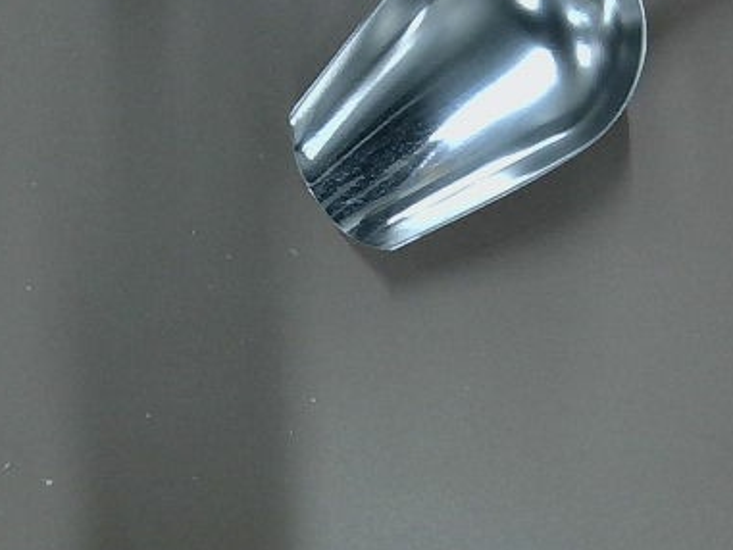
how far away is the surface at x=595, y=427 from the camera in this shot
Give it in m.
approximately 0.363 m

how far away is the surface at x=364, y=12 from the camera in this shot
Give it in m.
approximately 0.373 m

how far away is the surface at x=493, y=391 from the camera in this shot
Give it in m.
approximately 0.366 m

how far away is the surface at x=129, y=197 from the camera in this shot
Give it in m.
approximately 0.377 m

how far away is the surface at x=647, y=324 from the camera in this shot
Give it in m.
approximately 0.362 m

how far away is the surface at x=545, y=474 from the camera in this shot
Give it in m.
approximately 0.364 m

